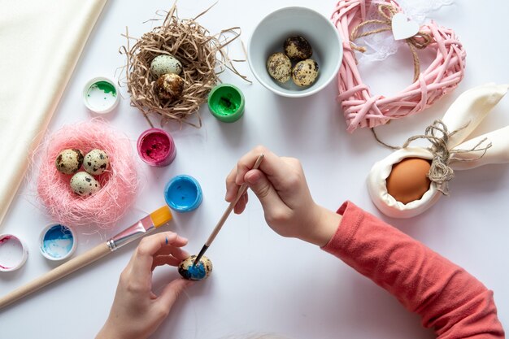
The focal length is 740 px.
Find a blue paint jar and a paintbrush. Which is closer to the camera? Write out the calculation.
Blue paint jar: at (183, 193), depth ≈ 79.5 cm
Paintbrush: at (226, 214), depth ≈ 69.2 cm
Compare the depths: 69.2 < 79.5
Closer: paintbrush
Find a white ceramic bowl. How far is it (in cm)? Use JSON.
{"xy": [285, 29], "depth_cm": 77.2}
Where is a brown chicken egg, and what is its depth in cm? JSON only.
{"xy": [409, 180], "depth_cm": 74.8}
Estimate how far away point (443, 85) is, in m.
0.758
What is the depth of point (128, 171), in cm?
78.1
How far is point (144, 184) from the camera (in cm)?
80.0
